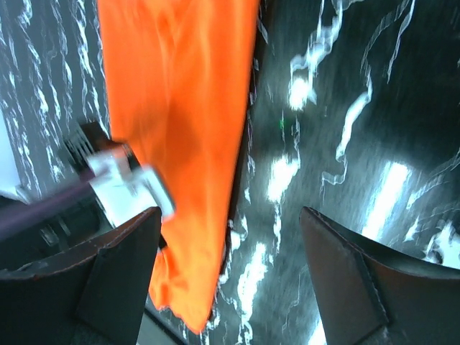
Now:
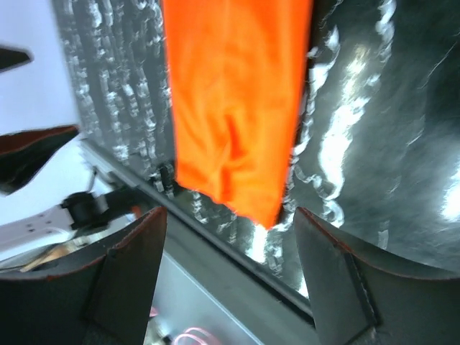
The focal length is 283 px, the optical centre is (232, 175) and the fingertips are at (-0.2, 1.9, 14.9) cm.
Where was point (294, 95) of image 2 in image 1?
[217, 251]
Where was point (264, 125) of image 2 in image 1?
[195, 260]
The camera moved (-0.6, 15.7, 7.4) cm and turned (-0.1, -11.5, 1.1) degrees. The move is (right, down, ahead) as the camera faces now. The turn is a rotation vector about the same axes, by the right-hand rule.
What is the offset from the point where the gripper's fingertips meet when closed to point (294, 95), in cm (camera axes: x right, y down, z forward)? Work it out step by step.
Same point in image 1: (217, 251)
Lens distortion: small
With the camera's turn undone = (217, 251) rotated by (0.1, 11.5, -1.1) degrees = (276, 251)
Disparity in y = 251 - 95 = 156 px
Pixels from centre = 251 - 175 = 76 px
Depth = (focal length * move down - pixels from centre * move ahead) / disparity = (283 * 15.7 - 76 * 7.4) / 156 = (4443.1 - 562.4) / 156 = 3880.7 / 156 = 24.9 cm
Right of the camera = (x - centre x) * depth / focal length = (294 - 232) * 24.9 / 283 = 5.5 cm
Down from the camera = (y - centre y) * depth / focal length = (95 - 175) * 24.9 / 283 = -7.0 cm
From the fingertips = (right, down, depth) - fingertips = (5.5, -7.0, 24.9) - (-0.2, 1.9, 14.9) = (5.7, -8.9, 10.0) cm
Would the fingertips close on that exact spot? no
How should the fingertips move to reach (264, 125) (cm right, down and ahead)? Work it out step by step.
Same point in image 1: (195, 260)
Lens distortion: small
With the camera's turn undone = (195, 260) rotated by (0.1, 11.5, -1.1) degrees = (254, 259)
Disparity in y = 259 - 125 = 134 px
Pixels from centre = 259 - 175 = 84 px
Depth = (focal length * move down - pixels from centre * move ahead) / disparity = (283 * 15.7 - 84 * 7.4) / 134 = (4443.1 - 621.6) / 134 = 3821.5 / 134 = 28.5 cm
Right of the camera = (x - centre x) * depth / focal length = (264 - 232) * 28.5 / 283 = 3.2 cm
Down from the camera = (y - centre y) * depth / focal length = (125 - 175) * 28.5 / 283 = -5.0 cm
From the fingertips = (right, down, depth) - fingertips = (3.2, -5.0, 28.5) - (-0.2, 1.9, 14.9) = (3.4, -6.9, 13.6) cm
Would the fingertips close on that exact spot? no
